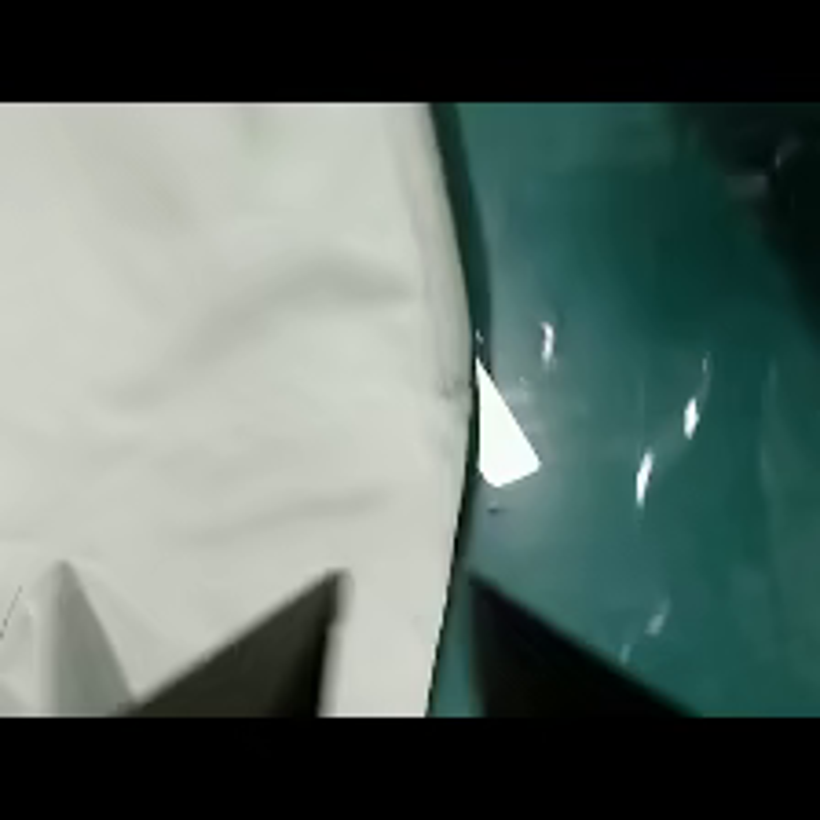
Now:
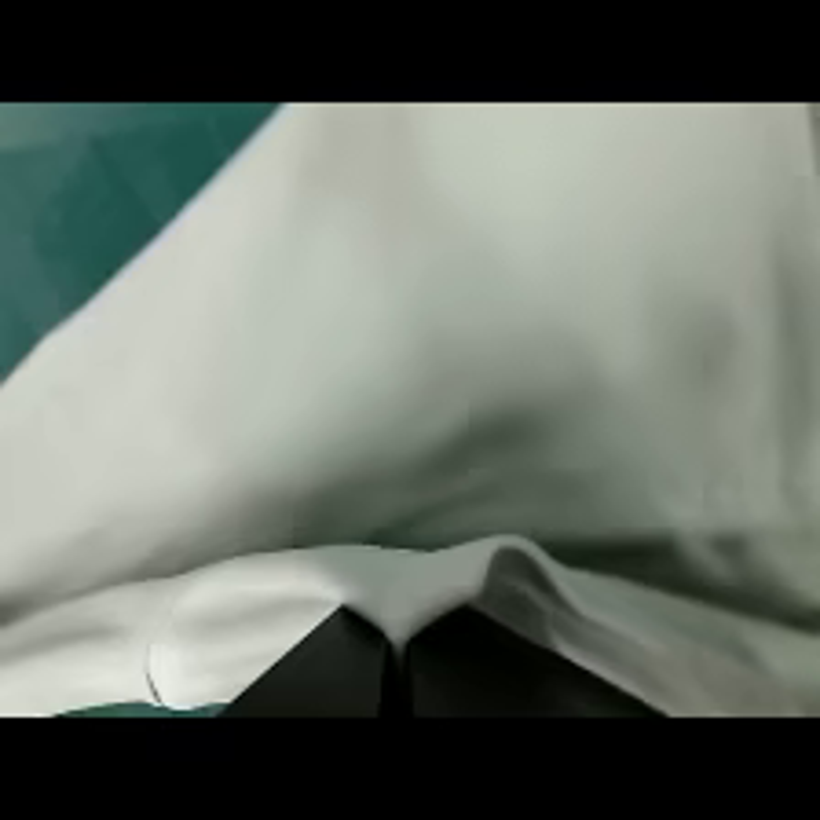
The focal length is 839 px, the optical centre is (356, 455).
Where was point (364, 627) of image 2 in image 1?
on the gripper
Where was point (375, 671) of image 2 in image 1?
on the gripper
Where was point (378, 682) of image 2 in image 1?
on the gripper
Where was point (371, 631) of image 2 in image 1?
on the gripper
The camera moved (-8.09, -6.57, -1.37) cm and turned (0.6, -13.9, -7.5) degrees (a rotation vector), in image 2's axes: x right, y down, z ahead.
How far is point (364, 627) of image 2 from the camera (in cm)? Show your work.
Same point in image 1: it moves with the camera, so can't triangulate
Depth ≈ 15.9 cm
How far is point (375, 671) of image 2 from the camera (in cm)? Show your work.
Same point in image 1: it moves with the camera, so can't triangulate
Depth ≈ 14.4 cm
